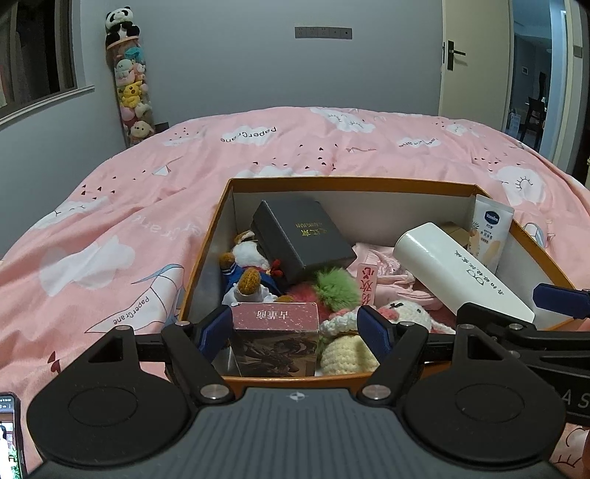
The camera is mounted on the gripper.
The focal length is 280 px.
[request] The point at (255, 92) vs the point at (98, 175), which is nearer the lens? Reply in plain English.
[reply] the point at (98, 175)
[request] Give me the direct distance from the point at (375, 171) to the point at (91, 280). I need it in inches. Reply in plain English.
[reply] Straight line: 18.3 inches.
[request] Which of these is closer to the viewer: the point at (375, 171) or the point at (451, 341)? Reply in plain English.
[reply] It looks like the point at (451, 341) is nearer.
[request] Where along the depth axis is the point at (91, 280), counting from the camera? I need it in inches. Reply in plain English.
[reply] It's about 9.2 inches away.
